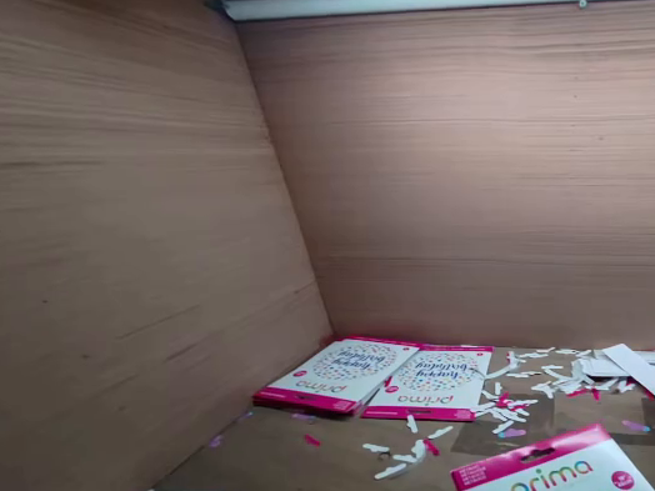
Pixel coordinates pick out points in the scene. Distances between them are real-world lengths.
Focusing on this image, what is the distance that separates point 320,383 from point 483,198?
1.278 ft

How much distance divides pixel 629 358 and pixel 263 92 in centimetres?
65.5

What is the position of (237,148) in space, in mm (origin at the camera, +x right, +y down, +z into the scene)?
(-88, -142, 571)

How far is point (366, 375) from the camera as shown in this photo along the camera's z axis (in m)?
0.549

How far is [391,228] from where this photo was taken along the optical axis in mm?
579

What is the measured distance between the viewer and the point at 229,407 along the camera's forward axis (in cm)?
53.7

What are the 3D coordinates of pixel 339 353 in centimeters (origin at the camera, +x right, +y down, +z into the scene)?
(1.0, 22.0, 64.1)

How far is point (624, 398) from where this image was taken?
1.213 ft

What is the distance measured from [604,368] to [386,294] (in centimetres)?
36.4

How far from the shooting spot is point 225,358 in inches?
21.13

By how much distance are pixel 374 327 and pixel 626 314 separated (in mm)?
413

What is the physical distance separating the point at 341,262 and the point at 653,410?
516mm

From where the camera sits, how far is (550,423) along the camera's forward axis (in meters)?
0.365

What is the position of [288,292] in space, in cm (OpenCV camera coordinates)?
(-5.2, 8.8, 62.9)

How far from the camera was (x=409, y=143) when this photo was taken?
520mm

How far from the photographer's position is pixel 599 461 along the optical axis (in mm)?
230

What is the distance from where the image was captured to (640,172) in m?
0.398

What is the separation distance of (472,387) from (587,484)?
25.7 centimetres
